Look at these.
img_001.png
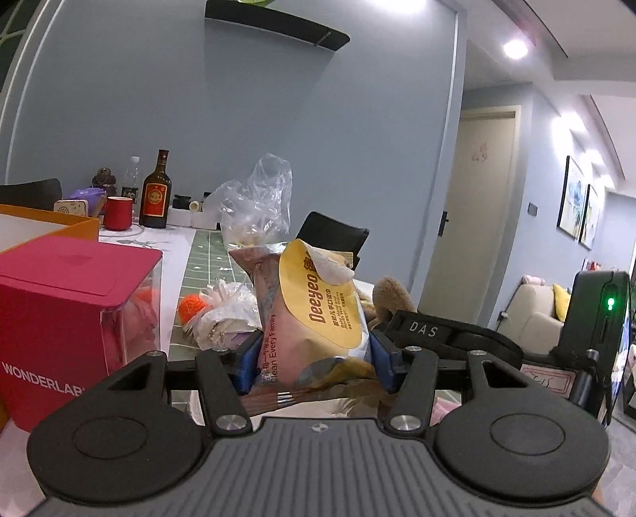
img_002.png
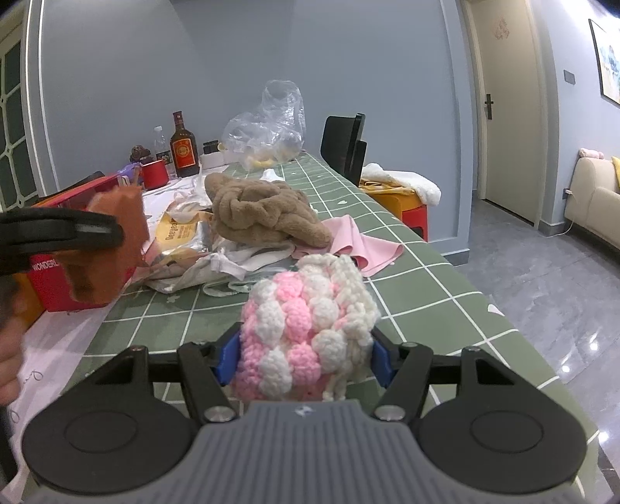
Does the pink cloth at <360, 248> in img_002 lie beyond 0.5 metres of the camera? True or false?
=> False
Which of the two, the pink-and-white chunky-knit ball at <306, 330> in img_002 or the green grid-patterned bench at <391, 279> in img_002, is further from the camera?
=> The green grid-patterned bench
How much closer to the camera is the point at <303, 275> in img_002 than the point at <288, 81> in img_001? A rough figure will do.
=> 0.88 metres
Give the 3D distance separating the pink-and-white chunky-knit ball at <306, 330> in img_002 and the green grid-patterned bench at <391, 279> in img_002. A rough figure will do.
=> 0.13 metres
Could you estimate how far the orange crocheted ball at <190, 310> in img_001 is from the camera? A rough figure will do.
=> 0.30 metres
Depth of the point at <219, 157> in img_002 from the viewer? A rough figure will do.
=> 1.04 metres
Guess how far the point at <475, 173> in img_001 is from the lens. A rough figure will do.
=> 2.38 metres
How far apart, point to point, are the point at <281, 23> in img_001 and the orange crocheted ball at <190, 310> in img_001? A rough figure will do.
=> 1.12 metres
